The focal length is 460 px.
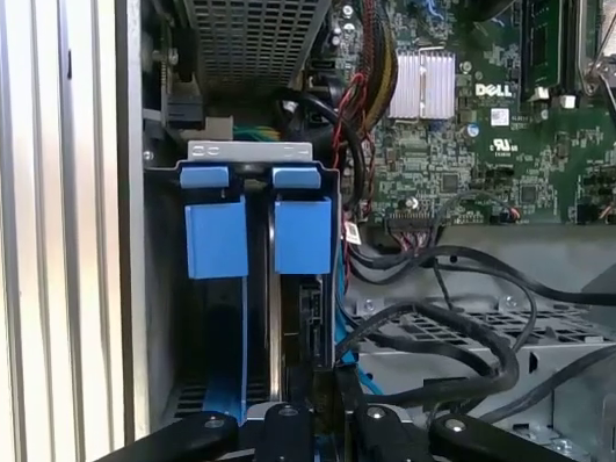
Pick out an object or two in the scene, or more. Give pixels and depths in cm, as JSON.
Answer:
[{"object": "disk", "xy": [303, 308], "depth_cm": 17.5}]

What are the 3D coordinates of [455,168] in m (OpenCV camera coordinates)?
(0.101, -0.043, 0.323)

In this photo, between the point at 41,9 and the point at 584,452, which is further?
the point at 41,9

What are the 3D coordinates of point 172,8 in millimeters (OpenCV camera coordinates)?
(-50, -82, 169)

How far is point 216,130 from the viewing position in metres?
0.21

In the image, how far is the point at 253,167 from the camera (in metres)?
0.17

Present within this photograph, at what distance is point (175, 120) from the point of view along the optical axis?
0.573 feet

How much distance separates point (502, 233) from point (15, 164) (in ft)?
1.11

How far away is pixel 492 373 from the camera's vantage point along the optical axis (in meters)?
0.22

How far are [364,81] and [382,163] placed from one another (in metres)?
0.08

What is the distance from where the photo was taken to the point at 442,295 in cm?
33.6

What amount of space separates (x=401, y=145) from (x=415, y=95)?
0.109 ft

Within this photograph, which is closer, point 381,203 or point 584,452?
point 584,452

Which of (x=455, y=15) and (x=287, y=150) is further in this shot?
(x=455, y=15)

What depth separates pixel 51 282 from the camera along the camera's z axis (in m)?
0.29

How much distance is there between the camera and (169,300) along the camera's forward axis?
0.21 metres

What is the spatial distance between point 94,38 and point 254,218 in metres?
0.20

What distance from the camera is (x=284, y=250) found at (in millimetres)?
167
